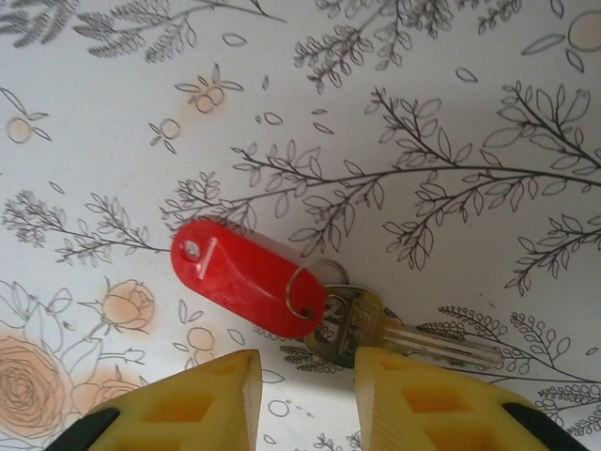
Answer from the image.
### What distance separates the point at (322, 54) from the keys @ (246, 276), in metres?
approx. 0.063 metres

### What's the length of the vector from the point at (33, 215) to the point at (111, 103), in metres?
approx. 0.046 metres

### How far is the point at (97, 378) to the point at (539, 305), in metres?
approx. 0.138 metres

### What margin of depth does the point at (33, 215) have over the point at (322, 54), in metres?
approx. 0.023 metres

### what is distance of the keys @ (246, 276) to the camera
Use metres.
approx. 0.103 metres

### Estimate how far the point at (372, 392) lies from the point at (58, 397) in the physical scene. Use metres.
approx. 0.116 metres

